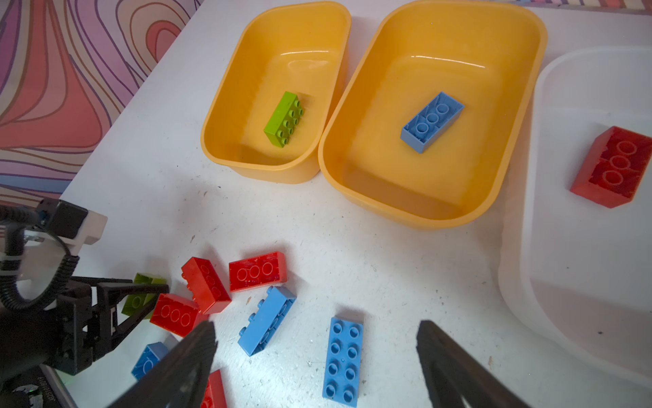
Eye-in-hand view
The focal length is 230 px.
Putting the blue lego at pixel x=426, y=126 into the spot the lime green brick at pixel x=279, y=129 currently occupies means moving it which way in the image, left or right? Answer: left
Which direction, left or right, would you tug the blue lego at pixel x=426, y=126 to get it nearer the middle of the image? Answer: left
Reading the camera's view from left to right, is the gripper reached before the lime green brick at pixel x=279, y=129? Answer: no
